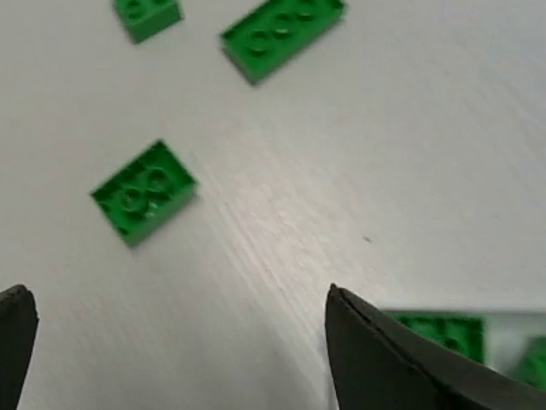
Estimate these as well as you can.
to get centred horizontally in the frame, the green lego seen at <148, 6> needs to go right.
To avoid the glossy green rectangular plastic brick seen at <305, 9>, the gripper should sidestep left.
